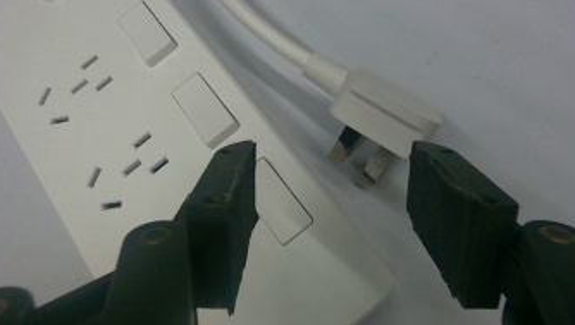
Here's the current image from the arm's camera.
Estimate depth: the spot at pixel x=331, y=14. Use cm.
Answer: 16.7 centimetres
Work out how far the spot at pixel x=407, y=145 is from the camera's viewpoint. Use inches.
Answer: 4.7 inches
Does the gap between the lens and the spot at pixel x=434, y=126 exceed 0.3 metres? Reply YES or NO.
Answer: NO
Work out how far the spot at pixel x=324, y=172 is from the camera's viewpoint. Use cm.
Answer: 15.5 centimetres
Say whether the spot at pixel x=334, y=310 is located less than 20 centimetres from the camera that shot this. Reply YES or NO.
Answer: YES
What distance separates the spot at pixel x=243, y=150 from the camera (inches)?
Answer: 3.7 inches
